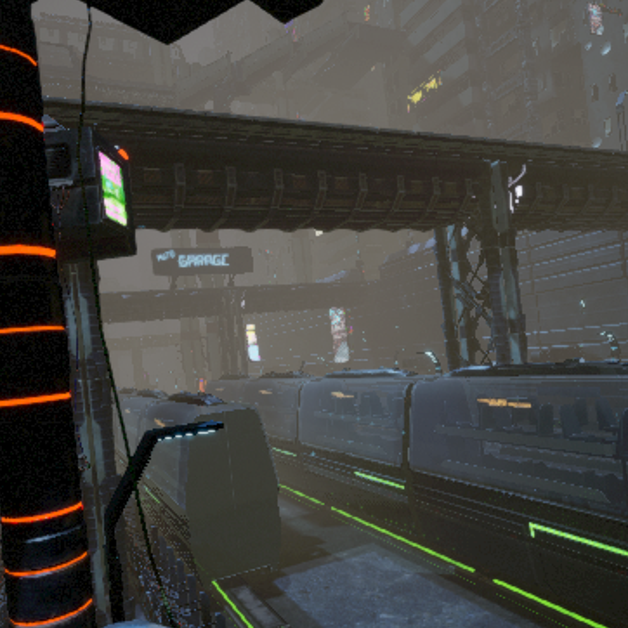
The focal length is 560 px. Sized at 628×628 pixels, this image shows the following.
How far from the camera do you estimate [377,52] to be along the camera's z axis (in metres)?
63.2

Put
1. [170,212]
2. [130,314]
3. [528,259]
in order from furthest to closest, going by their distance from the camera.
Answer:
[130,314] > [528,259] > [170,212]

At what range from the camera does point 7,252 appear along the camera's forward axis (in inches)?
74.2

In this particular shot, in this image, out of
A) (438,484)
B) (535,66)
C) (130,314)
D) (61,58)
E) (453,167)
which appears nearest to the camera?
(438,484)

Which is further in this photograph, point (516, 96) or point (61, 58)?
point (61, 58)

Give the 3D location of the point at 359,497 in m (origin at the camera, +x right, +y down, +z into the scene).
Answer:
(1.69, 6.84, 20.18)

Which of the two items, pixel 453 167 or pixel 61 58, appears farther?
pixel 61 58

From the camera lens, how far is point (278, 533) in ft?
52.8

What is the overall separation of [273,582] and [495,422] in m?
8.92

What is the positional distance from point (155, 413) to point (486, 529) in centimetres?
1394

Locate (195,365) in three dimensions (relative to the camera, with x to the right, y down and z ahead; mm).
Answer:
(-13891, 6166, 64303)

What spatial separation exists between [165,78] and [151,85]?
20.1 metres

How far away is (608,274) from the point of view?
29.9m

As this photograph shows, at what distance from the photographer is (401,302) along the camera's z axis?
46.8 meters

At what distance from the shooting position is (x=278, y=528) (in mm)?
16124

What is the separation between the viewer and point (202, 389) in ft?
197

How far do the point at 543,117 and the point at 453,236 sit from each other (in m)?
35.2

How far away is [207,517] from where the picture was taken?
1528 centimetres

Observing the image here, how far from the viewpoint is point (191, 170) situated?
1440 cm

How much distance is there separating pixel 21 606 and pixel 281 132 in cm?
1473

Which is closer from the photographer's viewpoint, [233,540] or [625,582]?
[625,582]

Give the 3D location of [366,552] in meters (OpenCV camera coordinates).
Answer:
(1.85, 8.48, 19.10)

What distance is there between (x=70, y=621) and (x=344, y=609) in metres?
15.1
